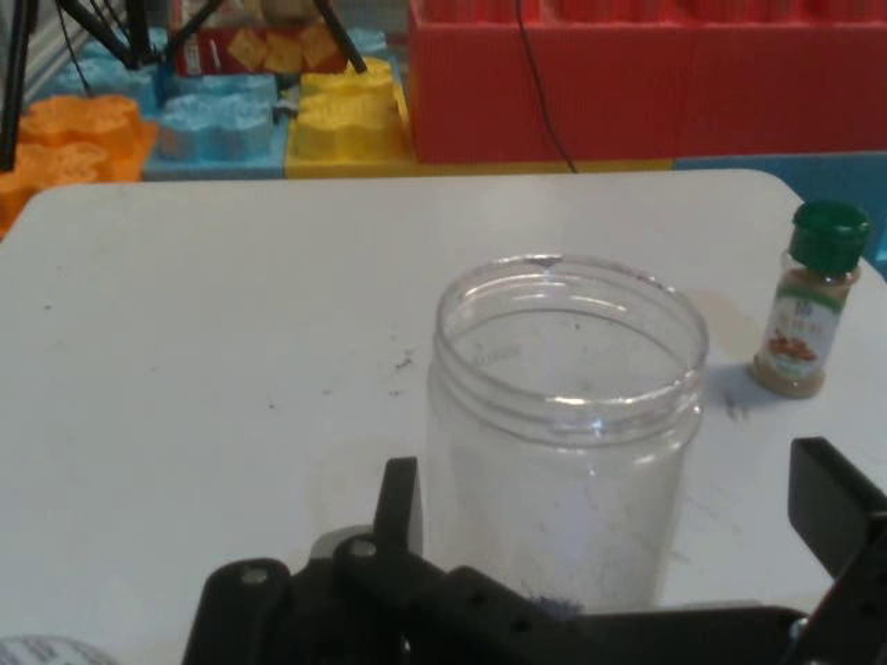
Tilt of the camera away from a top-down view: 56°
